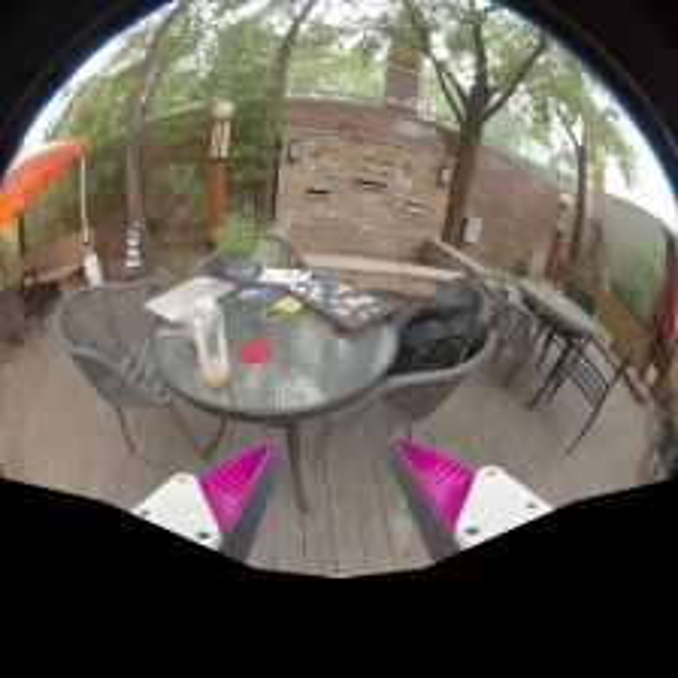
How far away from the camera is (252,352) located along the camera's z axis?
66.3 centimetres

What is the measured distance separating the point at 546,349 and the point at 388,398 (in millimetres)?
2194

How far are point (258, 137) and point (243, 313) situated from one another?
102.52 inches

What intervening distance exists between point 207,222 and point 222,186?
0.447m

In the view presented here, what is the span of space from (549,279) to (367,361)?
4449mm

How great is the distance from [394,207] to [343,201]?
0.752 meters

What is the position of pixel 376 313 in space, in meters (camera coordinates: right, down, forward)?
(0.118, -0.079, 0.859)

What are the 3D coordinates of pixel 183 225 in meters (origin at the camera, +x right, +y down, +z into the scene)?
(-2.395, -1.703, 3.225)

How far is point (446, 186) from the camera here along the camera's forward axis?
10.732 ft

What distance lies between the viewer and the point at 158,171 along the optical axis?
2.520 m

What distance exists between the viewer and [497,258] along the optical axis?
4.230 metres

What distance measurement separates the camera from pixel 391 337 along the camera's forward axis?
2.632ft

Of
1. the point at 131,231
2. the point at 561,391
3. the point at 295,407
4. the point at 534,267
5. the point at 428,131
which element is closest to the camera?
the point at 295,407

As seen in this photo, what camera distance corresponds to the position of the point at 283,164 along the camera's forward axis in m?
2.923

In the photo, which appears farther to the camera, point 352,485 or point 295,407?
point 352,485

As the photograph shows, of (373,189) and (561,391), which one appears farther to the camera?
(373,189)

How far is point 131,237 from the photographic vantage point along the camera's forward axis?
7.429ft

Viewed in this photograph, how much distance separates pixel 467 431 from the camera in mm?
1409

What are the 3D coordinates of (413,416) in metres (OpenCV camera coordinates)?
(0.253, 0.275, 0.873)

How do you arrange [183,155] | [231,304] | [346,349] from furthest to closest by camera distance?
[183,155]
[231,304]
[346,349]

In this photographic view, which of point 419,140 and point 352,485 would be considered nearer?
point 352,485

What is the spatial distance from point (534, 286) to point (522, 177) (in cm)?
354.2

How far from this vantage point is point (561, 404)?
1.644 m
